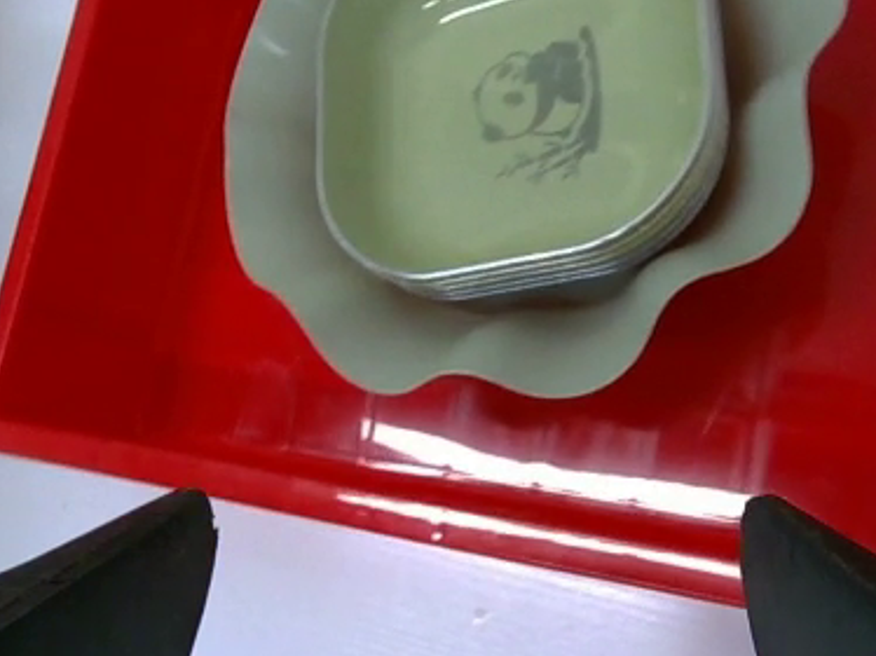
Relative to my gripper, is the light green dish located at column 525, row 87 on the left or the right?
Answer:
Right.
Along the direction of approach, how far does the light green dish located at column 525, row 87 lie ahead of the tips? Give it in millimeters.
Answer:
232 mm.
